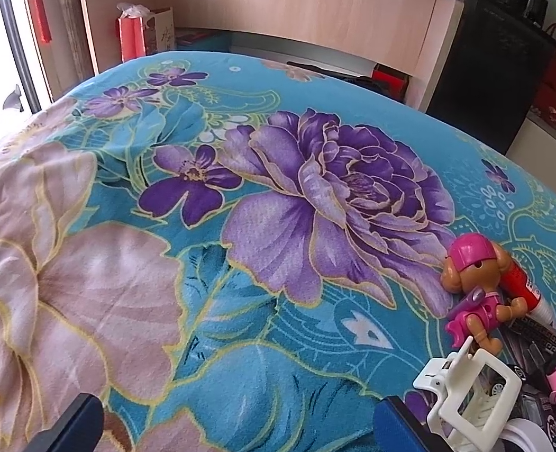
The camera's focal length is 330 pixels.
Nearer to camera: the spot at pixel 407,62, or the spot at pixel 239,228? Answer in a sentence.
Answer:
The spot at pixel 407,62 and the spot at pixel 239,228 differ in depth, and the closer of them is the spot at pixel 239,228.
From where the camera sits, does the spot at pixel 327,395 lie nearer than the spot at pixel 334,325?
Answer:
yes
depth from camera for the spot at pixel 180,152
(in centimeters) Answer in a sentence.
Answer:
The spot at pixel 180,152 is at a depth of 22.3 cm.
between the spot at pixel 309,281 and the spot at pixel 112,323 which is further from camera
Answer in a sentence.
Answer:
Given the spot at pixel 309,281 and the spot at pixel 112,323, the farther one from the lens is the spot at pixel 309,281.
